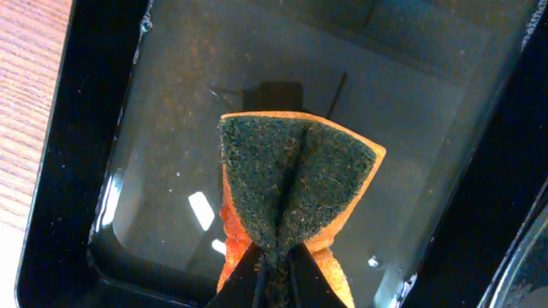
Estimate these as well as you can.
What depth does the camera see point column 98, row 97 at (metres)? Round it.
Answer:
0.12 metres
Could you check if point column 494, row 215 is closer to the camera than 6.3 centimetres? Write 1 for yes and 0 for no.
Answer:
0
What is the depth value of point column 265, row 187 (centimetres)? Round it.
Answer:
9 centimetres
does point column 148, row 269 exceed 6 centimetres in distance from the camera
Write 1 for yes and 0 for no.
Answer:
1
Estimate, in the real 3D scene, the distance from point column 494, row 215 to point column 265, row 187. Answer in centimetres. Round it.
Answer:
11 centimetres
